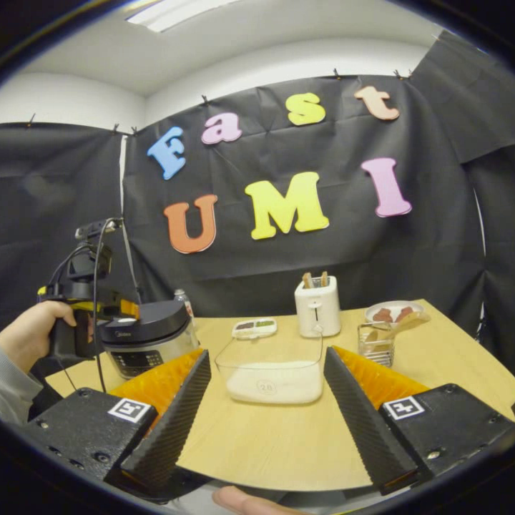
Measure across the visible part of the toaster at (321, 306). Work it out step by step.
Real span ≈ 12.7 cm
Opposite edges: (296, 309), (339, 305)
Span in the image = √((339 − 296)² + (309 − 305)²) = 43 px
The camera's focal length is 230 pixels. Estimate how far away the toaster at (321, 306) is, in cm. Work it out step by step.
Depth = focal length × real span ÷ span in the image = 230 × 12.7 ÷ 43 = 67.9 cm
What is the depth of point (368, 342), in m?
0.407
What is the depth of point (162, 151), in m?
1.109
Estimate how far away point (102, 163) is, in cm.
111.2
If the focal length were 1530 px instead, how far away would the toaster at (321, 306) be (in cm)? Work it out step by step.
Depth = focal length × real span ÷ span in the image = 1530 × 12.7 ÷ 43 = 451.9 cm
